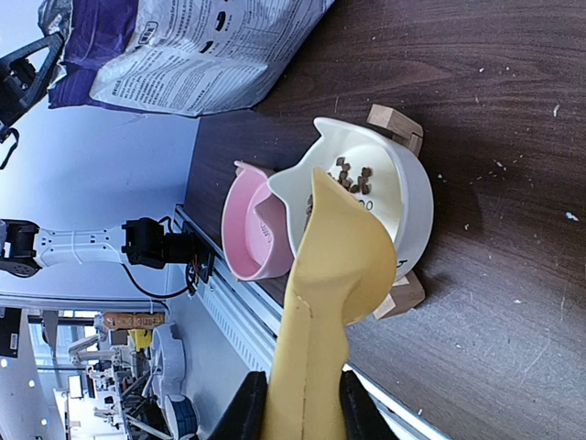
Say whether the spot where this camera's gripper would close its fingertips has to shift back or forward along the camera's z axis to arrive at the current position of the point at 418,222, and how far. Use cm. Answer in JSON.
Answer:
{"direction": "forward", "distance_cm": 10.0}

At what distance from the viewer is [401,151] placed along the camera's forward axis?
0.20 metres

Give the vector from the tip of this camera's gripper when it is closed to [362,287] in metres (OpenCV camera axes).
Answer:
(0.023, -0.028, 0.024)

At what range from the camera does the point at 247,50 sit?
29.0 cm

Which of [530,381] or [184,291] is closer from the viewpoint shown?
[530,381]

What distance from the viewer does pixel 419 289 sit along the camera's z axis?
8.52 inches

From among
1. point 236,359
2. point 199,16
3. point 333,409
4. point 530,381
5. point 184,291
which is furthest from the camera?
point 184,291

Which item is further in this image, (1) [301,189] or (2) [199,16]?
(1) [301,189]

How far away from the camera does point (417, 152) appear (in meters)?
0.23

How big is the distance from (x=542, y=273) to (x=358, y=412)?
0.16m

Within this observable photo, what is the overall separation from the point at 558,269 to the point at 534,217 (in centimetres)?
3.7

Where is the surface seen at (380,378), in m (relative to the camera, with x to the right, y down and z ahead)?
(0.073, 0.141, 0.242)

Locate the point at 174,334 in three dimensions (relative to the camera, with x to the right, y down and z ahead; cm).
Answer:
(-30.9, 29.2, 70.3)

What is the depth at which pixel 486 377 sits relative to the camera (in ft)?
0.55

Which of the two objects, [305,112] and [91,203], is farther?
[91,203]

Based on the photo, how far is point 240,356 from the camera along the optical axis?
441mm

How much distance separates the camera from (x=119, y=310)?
747 millimetres

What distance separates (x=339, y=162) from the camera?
26.8 cm

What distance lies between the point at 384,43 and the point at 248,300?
37.3 centimetres

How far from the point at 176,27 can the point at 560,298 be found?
33.3cm

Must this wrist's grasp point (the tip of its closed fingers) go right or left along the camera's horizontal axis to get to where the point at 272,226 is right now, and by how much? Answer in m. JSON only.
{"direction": "left", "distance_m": 0.025}

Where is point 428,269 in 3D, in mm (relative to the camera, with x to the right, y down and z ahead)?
(99, 39, 221)

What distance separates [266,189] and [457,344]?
10.43 inches

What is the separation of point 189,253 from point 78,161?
37.1cm

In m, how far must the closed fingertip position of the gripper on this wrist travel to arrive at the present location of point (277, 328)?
0.29

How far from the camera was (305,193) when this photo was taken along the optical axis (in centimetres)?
28.1

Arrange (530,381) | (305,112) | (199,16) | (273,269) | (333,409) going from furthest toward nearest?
1. (305,112)
2. (273,269)
3. (199,16)
4. (530,381)
5. (333,409)
